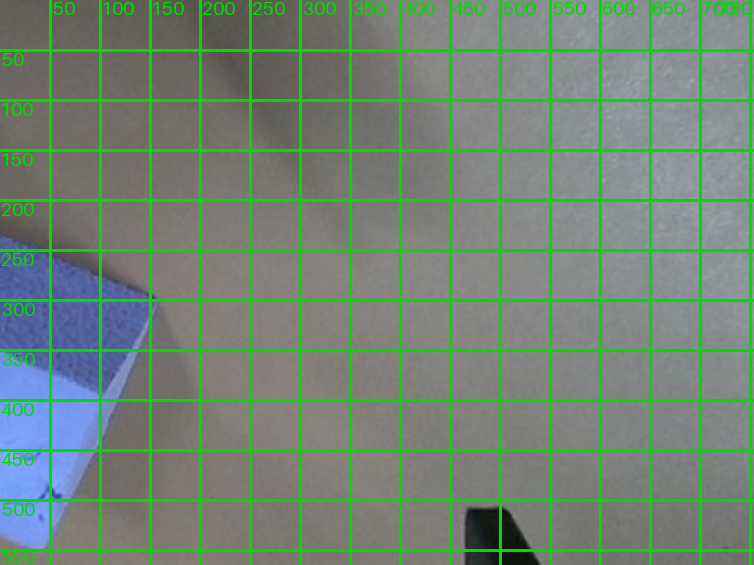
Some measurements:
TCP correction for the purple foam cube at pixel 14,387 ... 0.060 m left, 0.002 m up
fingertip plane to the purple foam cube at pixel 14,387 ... 0.073 m
